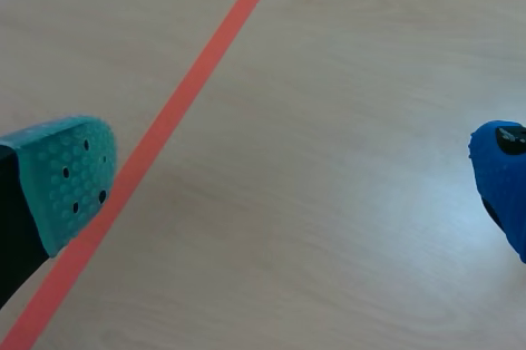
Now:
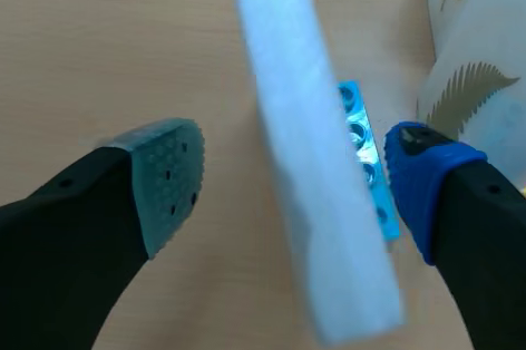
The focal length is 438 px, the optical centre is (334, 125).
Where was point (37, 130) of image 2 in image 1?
[329, 138]
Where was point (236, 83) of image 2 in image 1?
[443, 139]
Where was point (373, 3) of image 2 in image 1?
out of view
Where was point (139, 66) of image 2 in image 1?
[389, 116]
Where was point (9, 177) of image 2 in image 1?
[312, 160]
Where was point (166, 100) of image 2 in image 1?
[401, 139]
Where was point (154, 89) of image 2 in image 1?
[395, 131]
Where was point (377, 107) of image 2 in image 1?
out of view
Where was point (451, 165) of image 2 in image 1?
on the gripper
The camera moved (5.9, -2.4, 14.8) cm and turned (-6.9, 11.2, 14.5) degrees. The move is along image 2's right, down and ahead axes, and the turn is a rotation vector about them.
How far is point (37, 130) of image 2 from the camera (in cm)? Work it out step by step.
Same point in image 1: (329, 138)
Lens distortion: too large to triangulate
Estimated depth ~ 19.2 cm
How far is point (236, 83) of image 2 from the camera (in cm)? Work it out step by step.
Same point in image 1: (443, 139)
Lens distortion: small
Corrected for the turn = (443, 139) rotated by (6.9, -11.2, -14.5) degrees = (350, 70)
Parallax in x = 350 - 236 = 114 px
Pixels from centre = 350 - 334 = 16 px
Depth = (focal length * move right - pixels from centre * move ahead) / parallax = (438 * 5.9 - 16 * 14.8) / 114 = (2584.2 - 236.8) / 114 = 2347.4 / 114 = 20.6 cm
